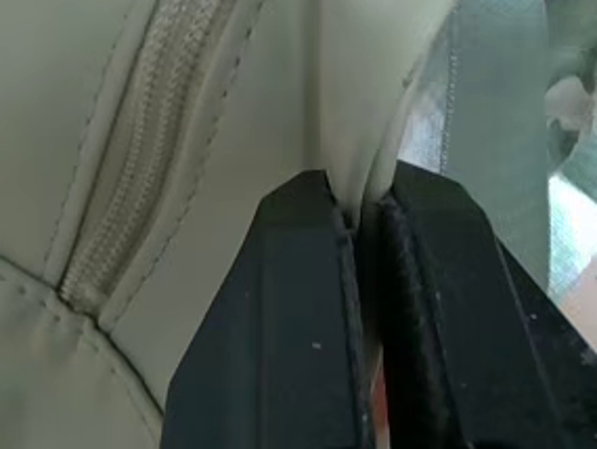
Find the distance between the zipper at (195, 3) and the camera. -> 10.9 cm
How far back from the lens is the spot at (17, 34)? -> 12.2 cm
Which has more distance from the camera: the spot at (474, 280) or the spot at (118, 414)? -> The spot at (118, 414)
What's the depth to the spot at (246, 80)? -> 10.8 cm
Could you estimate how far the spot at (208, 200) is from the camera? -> 11.4 cm
